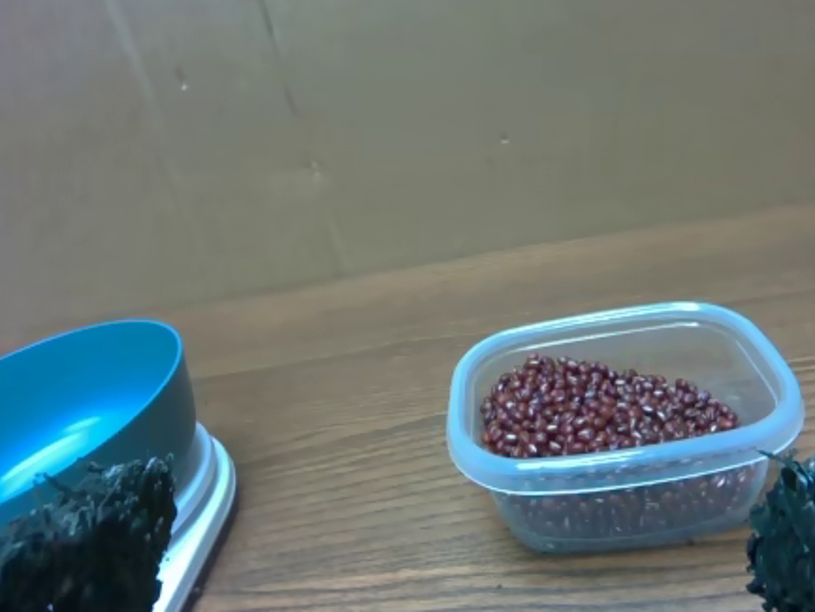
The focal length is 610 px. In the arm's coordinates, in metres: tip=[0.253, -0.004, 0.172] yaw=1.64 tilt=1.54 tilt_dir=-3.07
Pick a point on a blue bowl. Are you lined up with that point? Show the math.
Blue bowl: pixel (79, 402)
Where the gripper would land if it went straight down: below the image
Error right in the image ~ -0.283 m
Error up in the image ~ 0.242 m
Image right, in the arm's axes = (cos(yaw), sin(yaw)) = (cos(1.64), sin(1.64)) = (-0.069, 0.998)
Image up, in the arm's axes = (-sin(yaw), cos(yaw)) = (-0.998, -0.069)
Move = error right * image right + error up * image up = -0.283 * (-0.069, 0.998) + 0.242 * (-0.998, -0.069) = (-0.222, -0.299) m
Target = tip + move = (0.253, -0.004) + (-0.222, -0.299) = (0.031, -0.303) m
Length of the move = sqrt((-0.222)**2 + (-0.299)**2) = 0.372 m
Lined up (within 0.02 m)? 0.372 >= 0.02, so no
